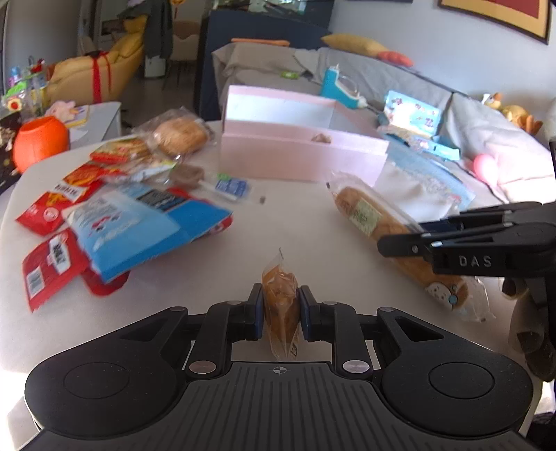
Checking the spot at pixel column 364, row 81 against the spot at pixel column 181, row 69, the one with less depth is the spot at pixel column 364, row 81.
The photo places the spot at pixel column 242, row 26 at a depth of 1.4 metres.
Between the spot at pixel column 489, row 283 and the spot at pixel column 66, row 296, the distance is 0.4 metres.
